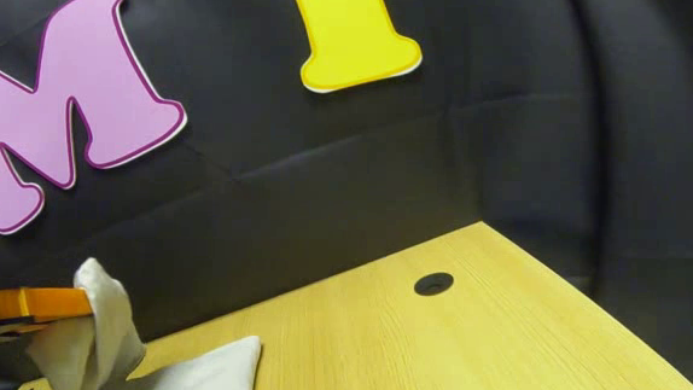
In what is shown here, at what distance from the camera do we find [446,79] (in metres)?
0.520

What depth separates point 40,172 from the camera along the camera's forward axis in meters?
0.432

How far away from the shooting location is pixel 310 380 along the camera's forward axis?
365 millimetres

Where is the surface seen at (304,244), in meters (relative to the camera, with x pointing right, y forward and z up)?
(-0.061, 0.559, -0.081)

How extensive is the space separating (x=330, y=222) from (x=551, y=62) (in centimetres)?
44.8

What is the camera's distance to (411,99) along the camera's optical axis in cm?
52.1

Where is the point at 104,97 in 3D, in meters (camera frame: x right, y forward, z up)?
(-0.317, 0.437, 0.170)

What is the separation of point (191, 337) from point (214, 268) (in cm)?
14.8

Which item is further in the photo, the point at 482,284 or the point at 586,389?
the point at 482,284

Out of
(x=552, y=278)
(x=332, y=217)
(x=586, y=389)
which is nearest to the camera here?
(x=586, y=389)

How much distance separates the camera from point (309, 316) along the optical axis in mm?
501

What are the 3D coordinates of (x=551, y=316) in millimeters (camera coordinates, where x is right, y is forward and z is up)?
(207, 328, -126)

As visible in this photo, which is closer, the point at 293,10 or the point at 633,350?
the point at 633,350

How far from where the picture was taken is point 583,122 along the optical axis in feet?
1.733

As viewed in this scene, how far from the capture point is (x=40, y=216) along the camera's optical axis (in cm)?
44.8

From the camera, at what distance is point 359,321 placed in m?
0.449

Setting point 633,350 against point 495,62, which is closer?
point 633,350

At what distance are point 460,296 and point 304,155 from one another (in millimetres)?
287

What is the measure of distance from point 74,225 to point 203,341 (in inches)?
11.39

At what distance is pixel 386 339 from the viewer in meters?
0.394

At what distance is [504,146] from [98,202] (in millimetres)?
596

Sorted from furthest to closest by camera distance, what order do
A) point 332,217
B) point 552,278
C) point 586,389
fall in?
point 332,217 > point 552,278 > point 586,389

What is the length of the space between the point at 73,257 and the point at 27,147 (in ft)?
0.687
